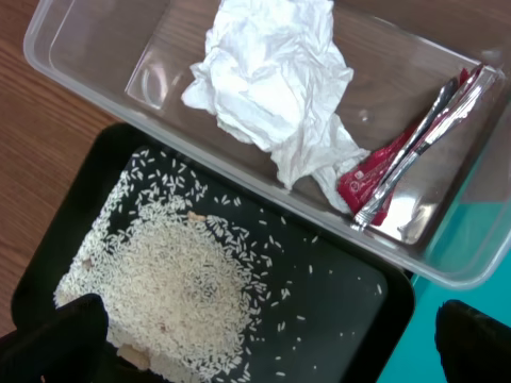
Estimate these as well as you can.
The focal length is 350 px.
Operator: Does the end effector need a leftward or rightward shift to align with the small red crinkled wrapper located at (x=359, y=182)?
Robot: right
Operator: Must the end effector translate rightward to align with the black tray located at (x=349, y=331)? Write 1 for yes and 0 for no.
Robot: 1
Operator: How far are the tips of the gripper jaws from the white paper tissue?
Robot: 8.4 in
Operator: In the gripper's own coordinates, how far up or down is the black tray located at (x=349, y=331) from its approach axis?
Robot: down 5.9 in
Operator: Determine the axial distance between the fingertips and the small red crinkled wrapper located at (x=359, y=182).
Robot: 6.7 in
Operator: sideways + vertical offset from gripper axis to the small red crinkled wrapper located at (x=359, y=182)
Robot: right 2.6 in; down 1.4 in
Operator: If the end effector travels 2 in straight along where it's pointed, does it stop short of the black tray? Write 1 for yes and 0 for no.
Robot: 1
